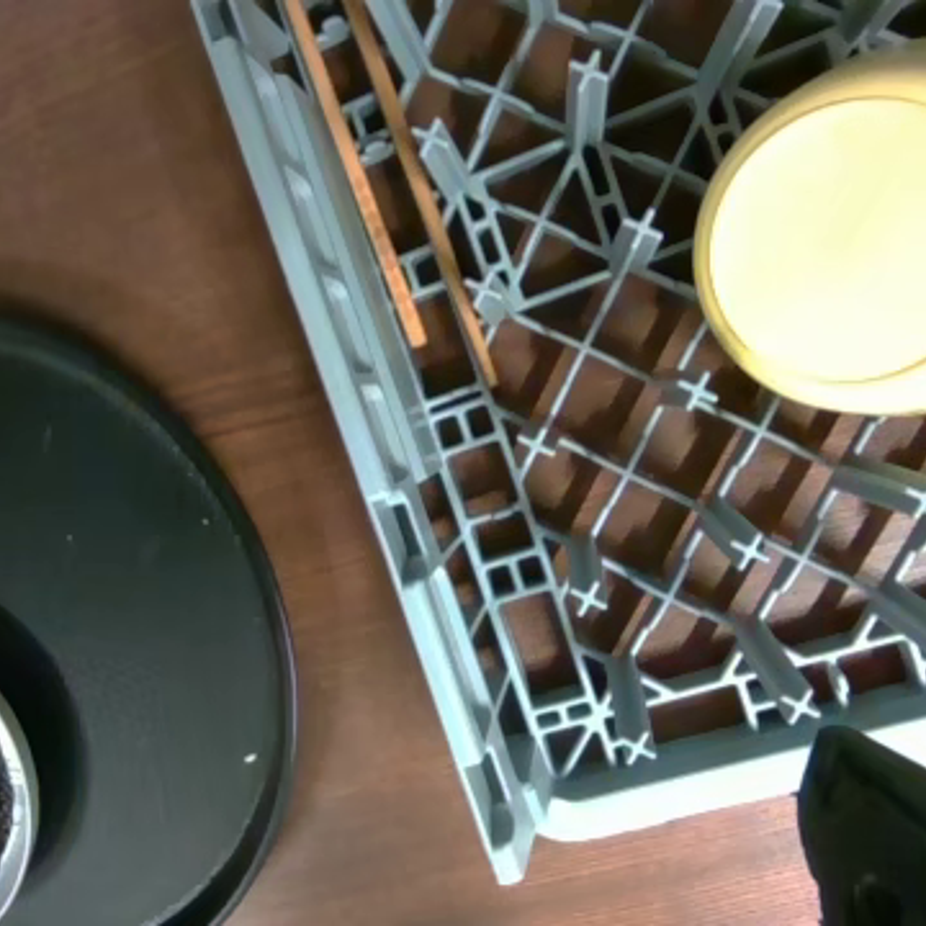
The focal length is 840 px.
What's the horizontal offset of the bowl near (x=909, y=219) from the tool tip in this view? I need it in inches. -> 5.6 inches to the right, more or less.
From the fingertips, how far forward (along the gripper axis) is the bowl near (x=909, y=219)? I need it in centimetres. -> Roughly 16.8 centimetres ahead of the tips.
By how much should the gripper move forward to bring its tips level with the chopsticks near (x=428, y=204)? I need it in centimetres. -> About 28.1 centimetres, forward only.
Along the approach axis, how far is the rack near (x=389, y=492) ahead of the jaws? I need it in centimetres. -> 17.4 centimetres.
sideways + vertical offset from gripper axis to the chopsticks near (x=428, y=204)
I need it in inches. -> It's 0.4 inches to the right and 1.0 inches up.
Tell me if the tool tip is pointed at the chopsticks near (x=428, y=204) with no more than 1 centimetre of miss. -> No.
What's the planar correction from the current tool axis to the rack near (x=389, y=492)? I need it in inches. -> The alignment correction needed for the rack near (x=389, y=492) in the gripper's frame is 0.2 inches to the left and 2.1 inches down.
